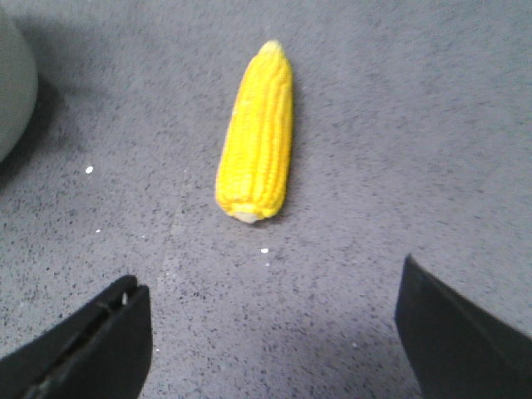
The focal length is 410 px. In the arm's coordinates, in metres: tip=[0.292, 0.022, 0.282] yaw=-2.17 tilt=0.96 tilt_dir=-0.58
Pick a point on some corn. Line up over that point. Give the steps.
Corn: pixel (252, 174)
Where the gripper would land: (284, 396)
Offset right in the image ≈ -0.017 m
Offset up in the image ≈ 0.133 m
Image right, in the arm's axes = (cos(yaw), sin(yaw)) = (cos(-2.17), sin(-2.17)) = (-0.564, -0.826)
Image up, in the arm's axes = (-sin(yaw), cos(yaw)) = (0.826, -0.564)
Move = offset right × image right + offset up × image up = -0.017 × (-0.564, -0.826) + 0.133 × (0.826, -0.564) = (0.119, -0.061) m
Goal = tip + move = (0.292, 0.022) + (0.119, -0.061) = (0.411, -0.039) m
Length of the move = √(0.119² + (-0.061)²) = 0.134 m
Lined up already (within 0.02 m)? 0.134 ≥ 0.02, so no
